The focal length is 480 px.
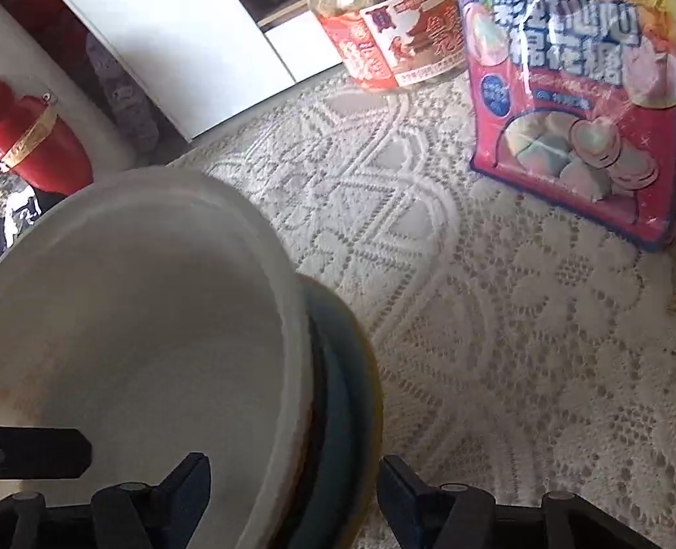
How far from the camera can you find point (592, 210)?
0.211 meters

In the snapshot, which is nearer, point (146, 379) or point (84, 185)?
point (146, 379)

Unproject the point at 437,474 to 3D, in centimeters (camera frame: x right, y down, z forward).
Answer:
(4.0, 7.5, 17.4)

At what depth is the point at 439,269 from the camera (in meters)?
0.240

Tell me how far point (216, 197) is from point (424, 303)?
0.138 m

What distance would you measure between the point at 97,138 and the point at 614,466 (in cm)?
177.7

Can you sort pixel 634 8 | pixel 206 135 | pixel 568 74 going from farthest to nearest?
pixel 206 135
pixel 568 74
pixel 634 8

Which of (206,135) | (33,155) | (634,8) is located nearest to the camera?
(634,8)

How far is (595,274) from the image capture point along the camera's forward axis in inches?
7.63

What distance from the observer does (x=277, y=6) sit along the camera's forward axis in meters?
1.431

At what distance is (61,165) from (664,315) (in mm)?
1518

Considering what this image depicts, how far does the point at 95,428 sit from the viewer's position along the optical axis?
151 mm

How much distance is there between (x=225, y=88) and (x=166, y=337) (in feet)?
5.196

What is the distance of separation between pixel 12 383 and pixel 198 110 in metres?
1.635

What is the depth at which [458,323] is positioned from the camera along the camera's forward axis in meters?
0.215

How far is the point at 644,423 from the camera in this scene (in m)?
0.145

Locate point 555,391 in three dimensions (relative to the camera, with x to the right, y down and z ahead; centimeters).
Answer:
(8.5, 4.2, 17.3)

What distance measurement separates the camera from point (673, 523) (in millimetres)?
118

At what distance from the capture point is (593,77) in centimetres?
18.1

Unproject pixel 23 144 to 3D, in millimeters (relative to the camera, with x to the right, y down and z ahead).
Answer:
(-886, -414, 1170)

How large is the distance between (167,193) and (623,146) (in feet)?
0.607

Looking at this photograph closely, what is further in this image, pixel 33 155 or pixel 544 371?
pixel 33 155

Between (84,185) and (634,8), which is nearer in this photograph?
(634,8)
